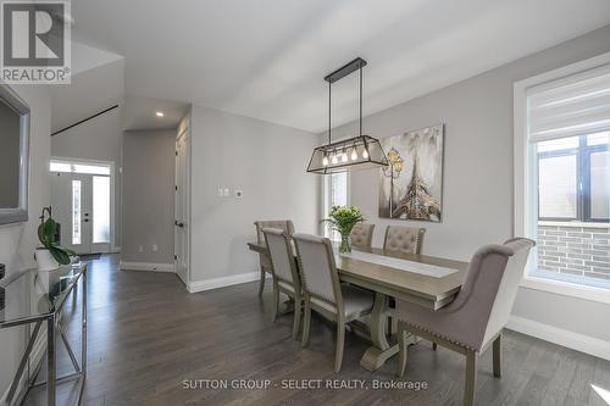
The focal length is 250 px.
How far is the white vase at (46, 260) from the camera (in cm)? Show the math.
Endpoints: (35, 262), (58, 262)
Real size ≈ 14.7 cm
Size in the image = 58 - 35 = 23 px
Depth = focal length · real size / size in the image = 250 · 14.7 / 23 = 159.8 cm
